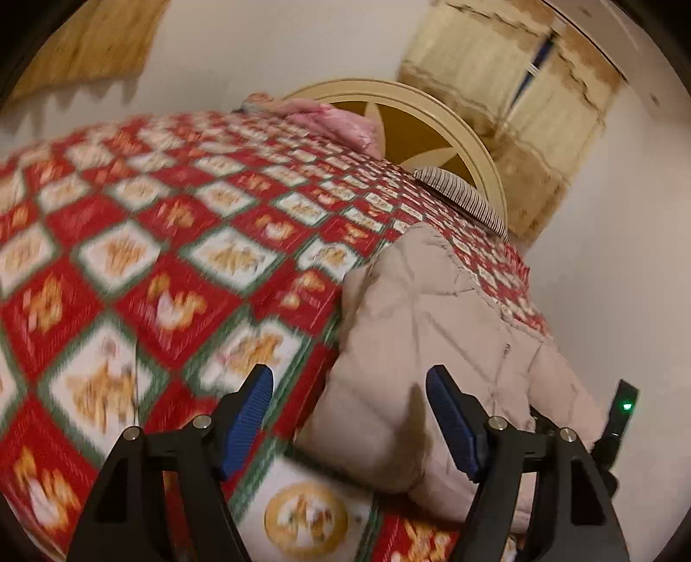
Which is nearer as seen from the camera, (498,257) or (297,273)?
(297,273)

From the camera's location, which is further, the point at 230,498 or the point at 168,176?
the point at 168,176

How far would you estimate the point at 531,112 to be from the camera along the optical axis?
3.717 ft

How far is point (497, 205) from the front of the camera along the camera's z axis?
5.064 feet

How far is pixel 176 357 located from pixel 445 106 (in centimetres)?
186.4

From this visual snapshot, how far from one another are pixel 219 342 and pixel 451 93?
193.6cm

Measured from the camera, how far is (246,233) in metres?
0.294

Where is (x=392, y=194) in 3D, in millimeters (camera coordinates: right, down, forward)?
(149, -340, 831)

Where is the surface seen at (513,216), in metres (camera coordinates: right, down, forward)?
(1.179, -0.565, 1.558)

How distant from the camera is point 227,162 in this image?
42.5 centimetres

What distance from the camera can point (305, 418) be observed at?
6.58 inches

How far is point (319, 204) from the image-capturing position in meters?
0.455

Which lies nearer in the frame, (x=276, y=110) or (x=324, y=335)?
(x=324, y=335)

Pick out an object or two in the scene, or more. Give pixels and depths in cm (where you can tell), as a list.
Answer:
- coat [432, 346]
- red patchwork bedspread [143, 277]: 17.7 cm
- cream headboard [432, 108]: 132.8 cm
- green light [626, 407]
- striped pillow [462, 195]: 128.3 cm

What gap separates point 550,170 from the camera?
1290 millimetres

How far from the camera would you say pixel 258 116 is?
3.252ft

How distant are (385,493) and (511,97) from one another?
6.681ft
